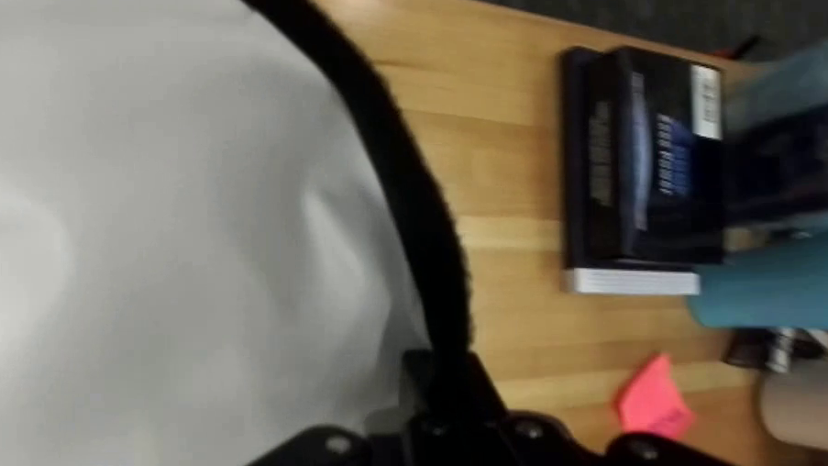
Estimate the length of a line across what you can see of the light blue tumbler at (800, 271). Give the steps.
True size ≈ 7.4 cm
Opposite edges: (800, 239), (800, 327)
Apparent size = 327 - 239 = 88 px
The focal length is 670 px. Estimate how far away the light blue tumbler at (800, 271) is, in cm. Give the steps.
Distance from the camera = focal length × true size / apparent size = 670 × 7.4 / 88 = 56.3 cm
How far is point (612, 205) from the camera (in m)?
0.53
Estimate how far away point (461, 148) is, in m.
0.52
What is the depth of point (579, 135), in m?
0.55
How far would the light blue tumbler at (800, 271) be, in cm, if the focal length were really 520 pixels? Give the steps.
Distance from the camera = focal length × true size / apparent size = 520 × 7.4 / 88 = 43.7 cm
